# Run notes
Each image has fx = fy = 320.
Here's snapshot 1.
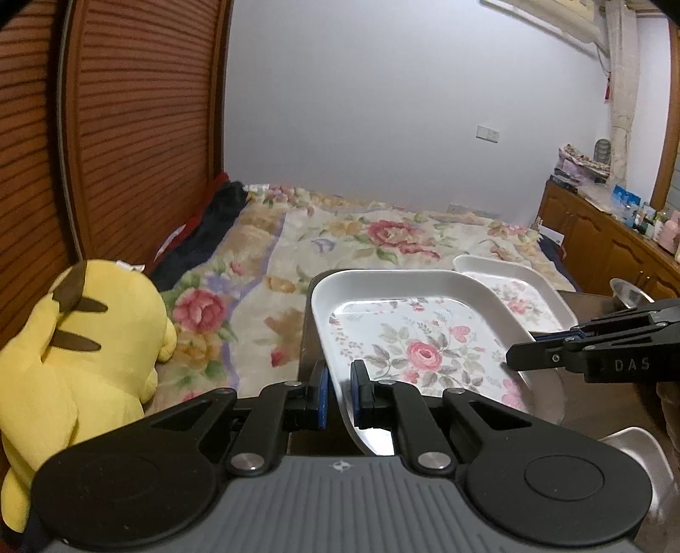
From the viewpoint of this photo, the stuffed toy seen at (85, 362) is 0.3 m away.
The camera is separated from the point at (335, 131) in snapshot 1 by 1.8 m.
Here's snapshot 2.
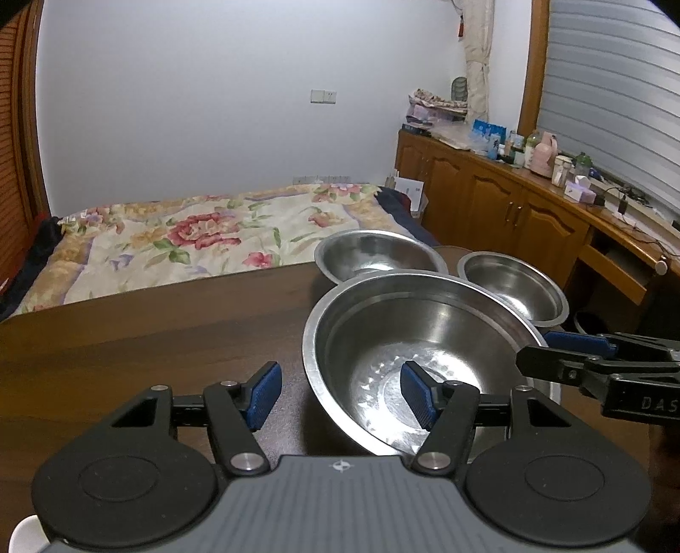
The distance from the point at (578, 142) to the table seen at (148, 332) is 2.0 m.
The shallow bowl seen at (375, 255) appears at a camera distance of 0.4 m.
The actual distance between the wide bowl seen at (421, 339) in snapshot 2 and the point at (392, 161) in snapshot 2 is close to 2.2 m.
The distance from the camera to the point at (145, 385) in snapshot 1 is 0.4 m.
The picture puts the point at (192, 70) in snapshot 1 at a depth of 0.7 m.
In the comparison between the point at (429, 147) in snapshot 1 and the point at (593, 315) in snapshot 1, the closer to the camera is the point at (593, 315) in snapshot 1.
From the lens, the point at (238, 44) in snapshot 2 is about 1.4 m away.
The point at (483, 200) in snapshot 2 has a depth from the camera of 1.5 m.
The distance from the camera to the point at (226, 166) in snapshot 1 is 1.9 m.
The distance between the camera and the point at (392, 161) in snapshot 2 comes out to 2.2 m.
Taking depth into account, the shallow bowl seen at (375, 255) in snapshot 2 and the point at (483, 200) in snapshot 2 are 1.4 m apart.
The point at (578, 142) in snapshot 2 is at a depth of 1.2 m.
